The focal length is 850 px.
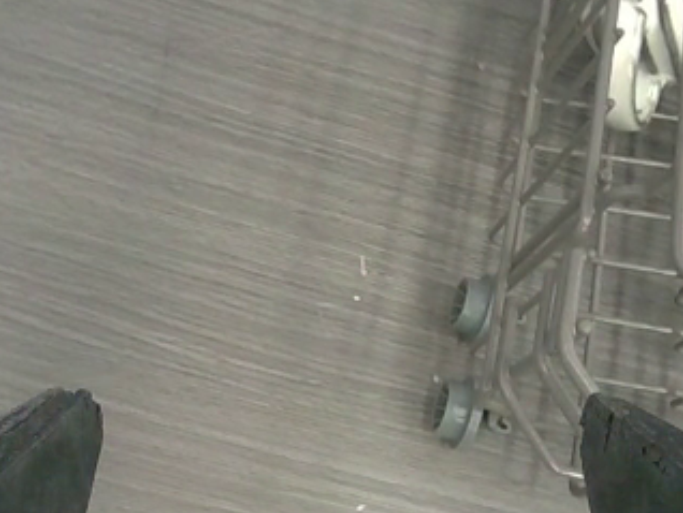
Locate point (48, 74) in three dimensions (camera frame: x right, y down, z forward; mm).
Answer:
(-148, -92, 432)

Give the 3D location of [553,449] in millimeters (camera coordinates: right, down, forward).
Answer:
(102, 93, 401)

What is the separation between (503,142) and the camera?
1.523ft

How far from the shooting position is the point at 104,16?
450 millimetres

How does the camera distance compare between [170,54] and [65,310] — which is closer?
[65,310]

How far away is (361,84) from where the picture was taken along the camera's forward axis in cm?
46.2

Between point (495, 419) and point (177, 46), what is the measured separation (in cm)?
25.3

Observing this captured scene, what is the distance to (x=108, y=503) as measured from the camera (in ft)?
1.179

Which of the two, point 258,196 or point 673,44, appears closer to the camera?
point 673,44

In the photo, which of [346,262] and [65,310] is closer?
[65,310]

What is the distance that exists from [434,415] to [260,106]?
0.183 metres

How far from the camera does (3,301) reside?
38.5cm

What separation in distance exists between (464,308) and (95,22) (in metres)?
0.242

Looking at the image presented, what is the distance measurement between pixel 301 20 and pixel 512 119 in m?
0.128

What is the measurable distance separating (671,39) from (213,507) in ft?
0.944

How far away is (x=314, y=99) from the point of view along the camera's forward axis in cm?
45.3

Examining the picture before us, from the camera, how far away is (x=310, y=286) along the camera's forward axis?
413mm

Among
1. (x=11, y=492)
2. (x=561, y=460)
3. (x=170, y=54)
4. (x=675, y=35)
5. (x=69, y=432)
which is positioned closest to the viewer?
(x=11, y=492)

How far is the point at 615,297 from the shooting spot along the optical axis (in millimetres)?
438

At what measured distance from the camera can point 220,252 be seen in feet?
1.352

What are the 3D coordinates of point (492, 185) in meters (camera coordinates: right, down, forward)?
(0.081, -0.037, 0.452)

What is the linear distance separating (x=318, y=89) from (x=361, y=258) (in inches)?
3.88

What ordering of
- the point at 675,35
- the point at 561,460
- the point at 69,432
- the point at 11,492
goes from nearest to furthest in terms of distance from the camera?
the point at 11,492 < the point at 69,432 < the point at 675,35 < the point at 561,460
